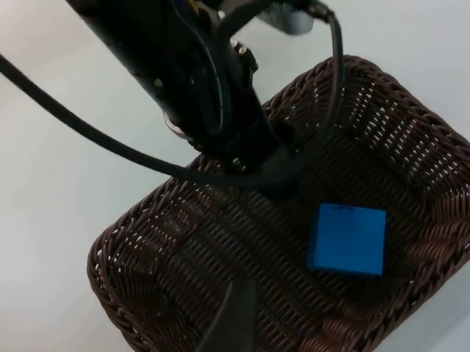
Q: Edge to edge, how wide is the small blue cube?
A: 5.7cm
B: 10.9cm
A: A
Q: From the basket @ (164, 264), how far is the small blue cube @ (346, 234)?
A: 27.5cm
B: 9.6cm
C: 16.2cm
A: C
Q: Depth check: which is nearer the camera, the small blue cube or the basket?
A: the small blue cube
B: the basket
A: A
